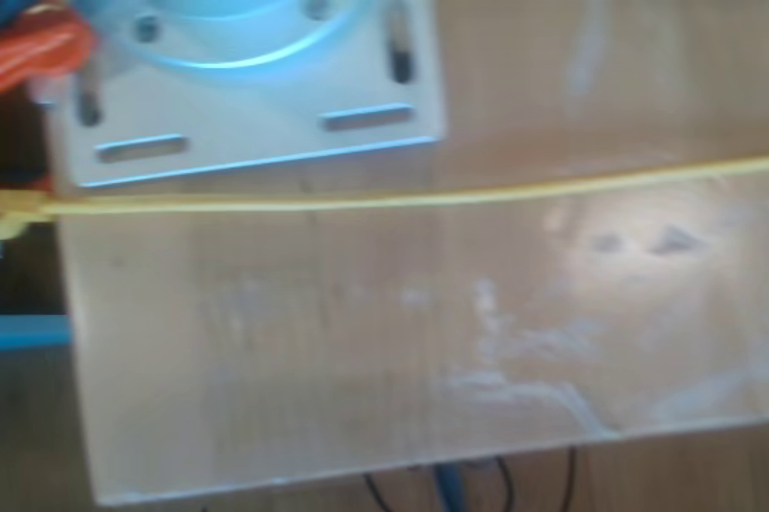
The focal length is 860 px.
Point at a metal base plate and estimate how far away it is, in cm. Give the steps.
Location: (253, 119)
Endpoints: (35, 98), (441, 71)
Apparent span = sqrt((441 - 35)**2 + (98 - 71)**2) = 407 px
Physical span ~ 13.2 cm
Distance = focal length * physical span / apparent span = 860 * 13.2 / 407 = 27.9 cm
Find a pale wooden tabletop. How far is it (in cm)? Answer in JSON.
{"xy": [468, 341], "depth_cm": 29.9}
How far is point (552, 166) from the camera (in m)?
0.297
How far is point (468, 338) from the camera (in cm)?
29.9
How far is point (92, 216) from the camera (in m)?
0.293
